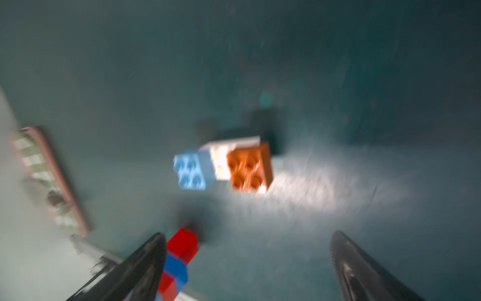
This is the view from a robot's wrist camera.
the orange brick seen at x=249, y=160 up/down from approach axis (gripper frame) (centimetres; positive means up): 2
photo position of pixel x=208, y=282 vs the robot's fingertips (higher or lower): lower
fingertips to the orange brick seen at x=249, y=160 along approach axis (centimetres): 5
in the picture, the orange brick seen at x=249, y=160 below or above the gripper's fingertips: above
